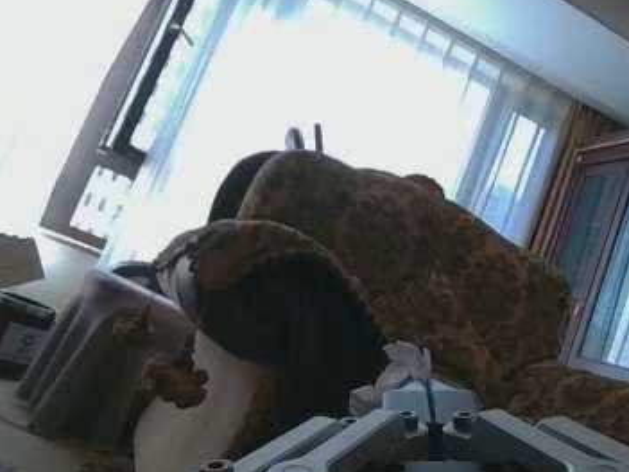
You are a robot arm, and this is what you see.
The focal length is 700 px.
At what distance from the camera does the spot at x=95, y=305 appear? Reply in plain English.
In camera coordinates, the spot at x=95, y=305 has a depth of 6.7 ft.
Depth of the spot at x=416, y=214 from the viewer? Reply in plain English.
In camera coordinates, the spot at x=416, y=214 has a depth of 6.0 ft.
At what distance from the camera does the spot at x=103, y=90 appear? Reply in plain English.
Looking through the camera, the spot at x=103, y=90 is about 11.3 ft away.
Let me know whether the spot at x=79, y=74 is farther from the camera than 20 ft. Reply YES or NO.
NO
